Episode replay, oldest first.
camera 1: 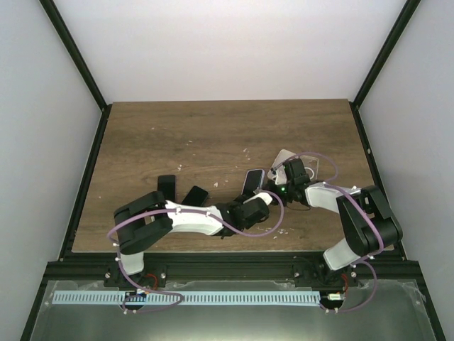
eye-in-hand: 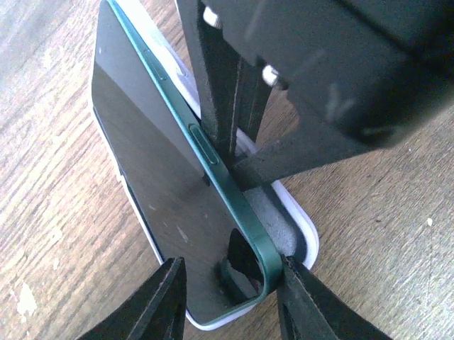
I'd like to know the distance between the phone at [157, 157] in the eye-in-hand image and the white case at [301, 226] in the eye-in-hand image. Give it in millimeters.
71 mm.
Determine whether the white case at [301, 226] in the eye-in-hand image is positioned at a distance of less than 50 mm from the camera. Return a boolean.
False
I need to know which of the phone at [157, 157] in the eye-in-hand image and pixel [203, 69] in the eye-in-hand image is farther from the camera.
The phone at [157, 157] in the eye-in-hand image.
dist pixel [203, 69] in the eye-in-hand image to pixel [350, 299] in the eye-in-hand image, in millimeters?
105 mm.
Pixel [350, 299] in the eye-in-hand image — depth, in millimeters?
113 mm.
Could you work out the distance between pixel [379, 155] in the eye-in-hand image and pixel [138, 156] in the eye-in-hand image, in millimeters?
116 mm.
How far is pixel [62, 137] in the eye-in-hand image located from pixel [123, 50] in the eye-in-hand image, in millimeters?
120 mm.
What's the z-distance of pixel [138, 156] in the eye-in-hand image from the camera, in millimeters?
144 mm.
